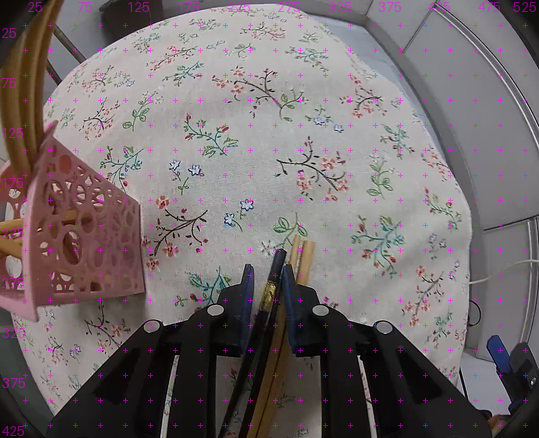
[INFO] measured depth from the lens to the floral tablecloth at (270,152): 15 cm
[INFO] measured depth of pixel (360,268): 14 cm
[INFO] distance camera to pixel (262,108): 16 cm
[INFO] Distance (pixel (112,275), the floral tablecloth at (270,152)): 14 cm
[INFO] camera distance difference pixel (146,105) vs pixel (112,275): 6 cm
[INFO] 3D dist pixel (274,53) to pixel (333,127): 11 cm
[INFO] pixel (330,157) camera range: 16 cm
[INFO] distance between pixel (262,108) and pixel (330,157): 7 cm
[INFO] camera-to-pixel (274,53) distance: 17 cm
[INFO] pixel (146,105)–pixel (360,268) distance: 23 cm
